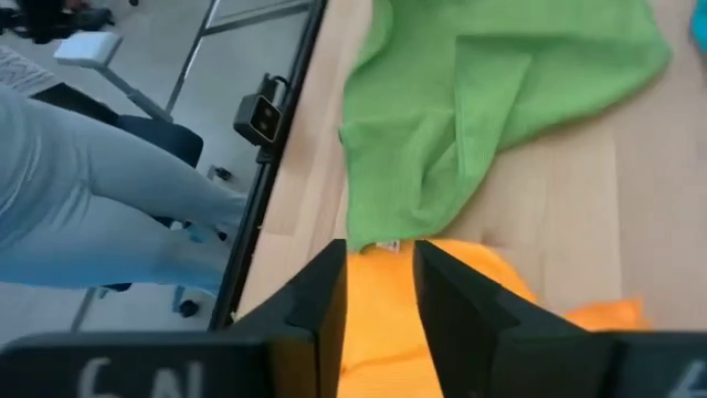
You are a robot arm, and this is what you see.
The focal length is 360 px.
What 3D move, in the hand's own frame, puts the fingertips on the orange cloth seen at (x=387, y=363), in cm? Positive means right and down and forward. 1.4, 14.4, 10.4
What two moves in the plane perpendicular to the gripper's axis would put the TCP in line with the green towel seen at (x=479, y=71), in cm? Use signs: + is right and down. 11.0, -5.1
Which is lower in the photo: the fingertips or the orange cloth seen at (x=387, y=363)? the orange cloth seen at (x=387, y=363)
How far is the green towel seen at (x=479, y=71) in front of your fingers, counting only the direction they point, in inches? 10.5
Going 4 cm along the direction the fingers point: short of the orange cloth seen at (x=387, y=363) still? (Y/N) Y
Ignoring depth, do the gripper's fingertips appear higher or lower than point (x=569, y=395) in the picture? higher
